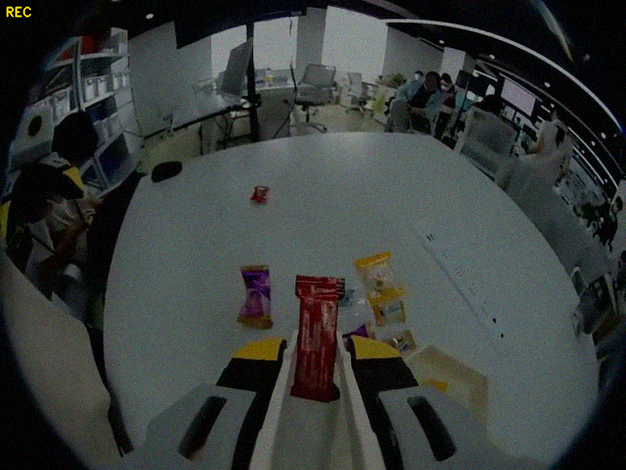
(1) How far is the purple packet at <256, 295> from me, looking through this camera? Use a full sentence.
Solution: The distance between the lens and the purple packet at <256, 295> is 9.2 in.
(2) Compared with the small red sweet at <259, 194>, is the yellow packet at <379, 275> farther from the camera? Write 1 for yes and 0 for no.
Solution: 0
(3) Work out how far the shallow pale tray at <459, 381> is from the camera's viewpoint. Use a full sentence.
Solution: The shallow pale tray at <459, 381> has a depth from the camera of 6.6 in.
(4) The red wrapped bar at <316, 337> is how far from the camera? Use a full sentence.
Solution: From where the picture was taken, the red wrapped bar at <316, 337> is about 5.1 in away.
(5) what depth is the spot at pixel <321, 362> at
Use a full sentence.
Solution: The z-distance from the camera to the spot at pixel <321, 362> is 4.7 in.
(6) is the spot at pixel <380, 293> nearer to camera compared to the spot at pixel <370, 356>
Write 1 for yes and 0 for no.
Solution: 0
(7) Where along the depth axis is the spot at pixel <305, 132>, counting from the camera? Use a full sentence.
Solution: The camera sees the spot at pixel <305, 132> at a depth of 92.4 in.
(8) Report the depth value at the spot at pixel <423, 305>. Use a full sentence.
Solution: The camera's distance to the spot at pixel <423, 305> comes out to 10.0 in.
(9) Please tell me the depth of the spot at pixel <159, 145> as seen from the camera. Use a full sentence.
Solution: Measured from the camera, the spot at pixel <159, 145> is 97.2 in away.
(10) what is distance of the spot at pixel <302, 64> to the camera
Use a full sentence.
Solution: The z-distance from the camera to the spot at pixel <302, 64> is 123.4 in.
